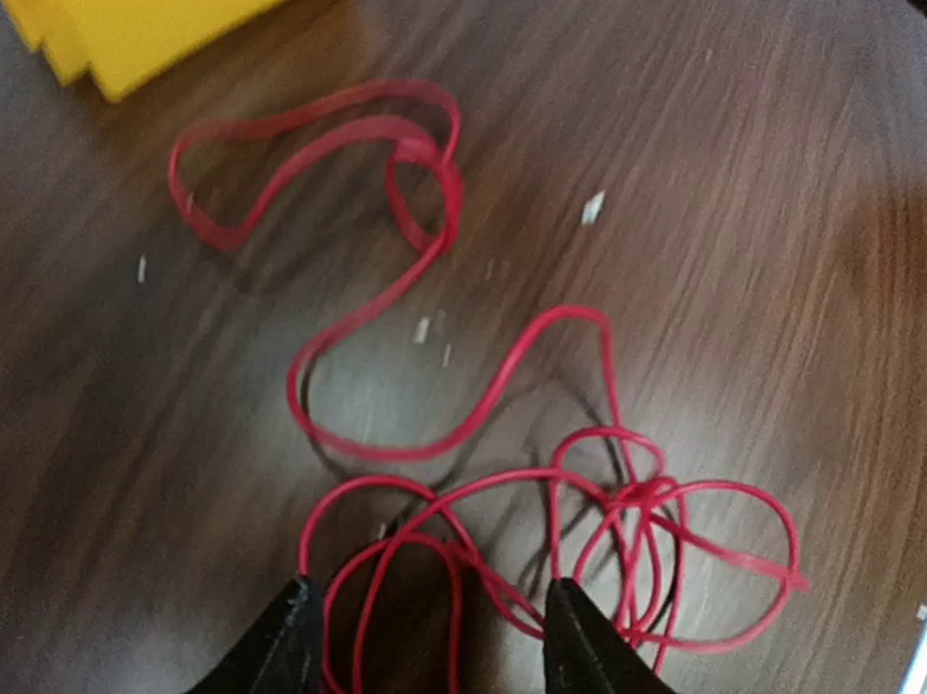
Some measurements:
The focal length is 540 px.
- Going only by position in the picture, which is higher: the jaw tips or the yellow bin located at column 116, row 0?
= the yellow bin located at column 116, row 0
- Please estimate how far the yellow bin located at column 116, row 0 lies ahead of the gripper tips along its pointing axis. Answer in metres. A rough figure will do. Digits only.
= 0.08
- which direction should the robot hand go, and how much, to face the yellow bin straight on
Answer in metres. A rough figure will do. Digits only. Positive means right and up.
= (-0.09, 0.12)
